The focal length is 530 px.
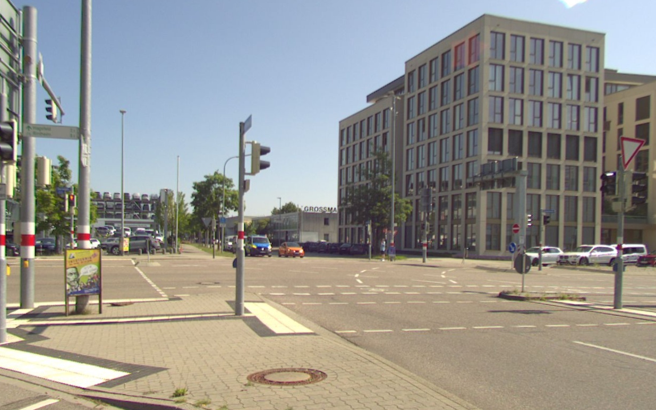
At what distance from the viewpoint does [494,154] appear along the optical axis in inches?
2471

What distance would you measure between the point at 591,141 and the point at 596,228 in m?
10.2

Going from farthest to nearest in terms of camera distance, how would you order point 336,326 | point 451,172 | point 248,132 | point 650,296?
1. point 451,172
2. point 650,296
3. point 248,132
4. point 336,326

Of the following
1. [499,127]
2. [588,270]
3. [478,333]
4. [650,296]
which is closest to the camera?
[478,333]

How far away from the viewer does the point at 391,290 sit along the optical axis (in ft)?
54.8

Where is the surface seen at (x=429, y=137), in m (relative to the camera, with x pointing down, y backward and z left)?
(-8.52, -72.05, -13.17)

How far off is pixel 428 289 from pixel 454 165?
50095 millimetres

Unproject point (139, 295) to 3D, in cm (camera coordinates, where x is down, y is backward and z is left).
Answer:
(237, -1383, 512)

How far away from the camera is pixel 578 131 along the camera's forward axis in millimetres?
66906

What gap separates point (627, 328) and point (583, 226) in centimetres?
6173

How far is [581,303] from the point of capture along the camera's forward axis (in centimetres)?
1427

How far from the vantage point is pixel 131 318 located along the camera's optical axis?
9462mm

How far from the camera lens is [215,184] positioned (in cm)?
5134

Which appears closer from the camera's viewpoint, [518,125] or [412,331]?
[412,331]

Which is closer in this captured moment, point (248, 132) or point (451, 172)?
point (248, 132)

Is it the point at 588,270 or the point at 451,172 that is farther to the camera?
the point at 451,172

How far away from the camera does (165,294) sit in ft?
45.9

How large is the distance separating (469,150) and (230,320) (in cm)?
5859

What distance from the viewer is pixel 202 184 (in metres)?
51.6

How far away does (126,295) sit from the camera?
45.0 feet

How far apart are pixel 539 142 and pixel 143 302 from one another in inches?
2403

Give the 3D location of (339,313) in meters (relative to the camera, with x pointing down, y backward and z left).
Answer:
(2.17, -10.88, -0.23)

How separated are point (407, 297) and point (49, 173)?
31.9ft
